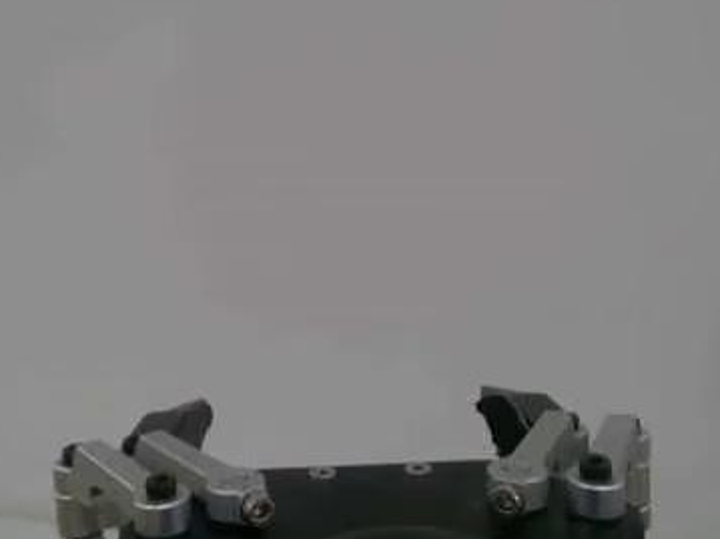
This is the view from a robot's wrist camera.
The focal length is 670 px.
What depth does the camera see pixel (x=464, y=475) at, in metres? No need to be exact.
0.16 m
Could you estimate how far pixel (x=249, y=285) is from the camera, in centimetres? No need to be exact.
53 cm
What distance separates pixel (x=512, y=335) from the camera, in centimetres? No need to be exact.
52 cm
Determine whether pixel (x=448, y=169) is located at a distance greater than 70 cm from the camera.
nope
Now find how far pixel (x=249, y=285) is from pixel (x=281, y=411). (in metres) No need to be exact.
0.11 m
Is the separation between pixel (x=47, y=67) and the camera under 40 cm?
nope
